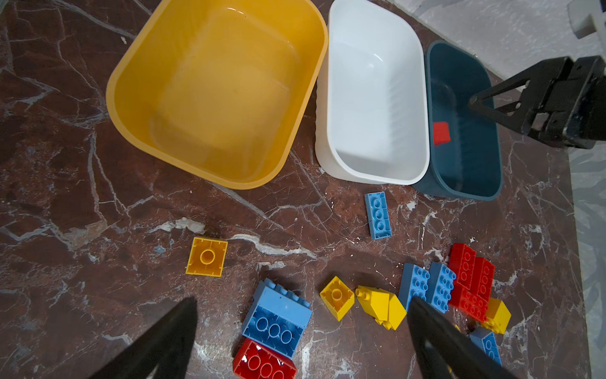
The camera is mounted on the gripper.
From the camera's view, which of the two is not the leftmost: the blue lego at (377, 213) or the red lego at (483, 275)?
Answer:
the red lego
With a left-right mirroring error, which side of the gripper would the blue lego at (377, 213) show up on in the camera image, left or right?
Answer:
left
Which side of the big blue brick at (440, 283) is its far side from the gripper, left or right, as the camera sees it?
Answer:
right
